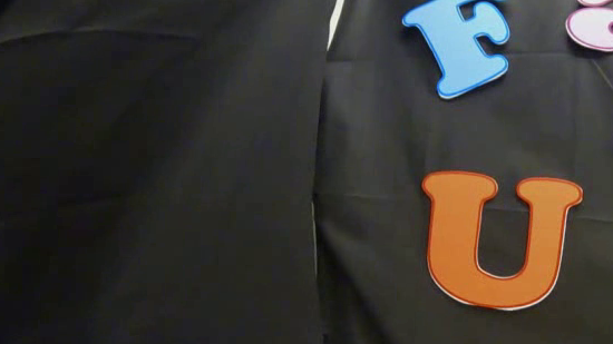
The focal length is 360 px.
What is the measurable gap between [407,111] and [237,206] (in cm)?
41.4

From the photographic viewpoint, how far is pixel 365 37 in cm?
83.9

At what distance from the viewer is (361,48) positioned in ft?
2.736

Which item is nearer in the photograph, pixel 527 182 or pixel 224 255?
pixel 527 182

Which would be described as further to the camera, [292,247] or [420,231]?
[292,247]

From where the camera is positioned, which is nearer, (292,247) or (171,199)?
(171,199)

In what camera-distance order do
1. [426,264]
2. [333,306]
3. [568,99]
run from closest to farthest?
[568,99]
[426,264]
[333,306]

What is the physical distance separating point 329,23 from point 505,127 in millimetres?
545

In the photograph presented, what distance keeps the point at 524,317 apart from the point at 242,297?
56.9 cm

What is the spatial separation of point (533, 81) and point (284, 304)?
0.733m

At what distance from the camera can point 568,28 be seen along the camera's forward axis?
522 mm

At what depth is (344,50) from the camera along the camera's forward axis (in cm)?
85.4

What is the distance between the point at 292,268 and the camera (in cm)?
76.2

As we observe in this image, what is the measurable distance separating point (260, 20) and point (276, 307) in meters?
0.715

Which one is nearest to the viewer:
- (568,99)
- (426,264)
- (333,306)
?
(568,99)

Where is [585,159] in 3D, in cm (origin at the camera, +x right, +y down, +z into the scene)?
(47.3, -4.7, 48.1)

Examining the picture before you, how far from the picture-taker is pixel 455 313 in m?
0.592

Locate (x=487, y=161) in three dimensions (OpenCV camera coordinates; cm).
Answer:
(33.3, -2.9, 60.3)

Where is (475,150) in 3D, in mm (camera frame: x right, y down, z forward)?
(315, -53, 622)

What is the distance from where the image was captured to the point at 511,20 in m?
0.611

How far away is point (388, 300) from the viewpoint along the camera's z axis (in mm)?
686

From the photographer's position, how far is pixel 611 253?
42.1 centimetres

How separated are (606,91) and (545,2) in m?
0.276
